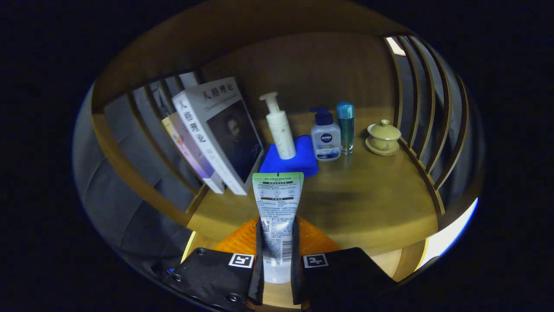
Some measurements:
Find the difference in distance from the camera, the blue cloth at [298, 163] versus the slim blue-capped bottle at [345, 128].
~4.6 centimeters
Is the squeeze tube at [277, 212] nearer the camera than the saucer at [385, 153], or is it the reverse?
The squeeze tube
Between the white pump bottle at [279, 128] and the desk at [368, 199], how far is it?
~23.7 centimeters
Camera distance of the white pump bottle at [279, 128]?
~29.0 centimeters
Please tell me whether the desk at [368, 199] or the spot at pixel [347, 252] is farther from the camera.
The desk at [368, 199]
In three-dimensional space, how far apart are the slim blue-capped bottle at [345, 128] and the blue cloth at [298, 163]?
~13.3 centimeters
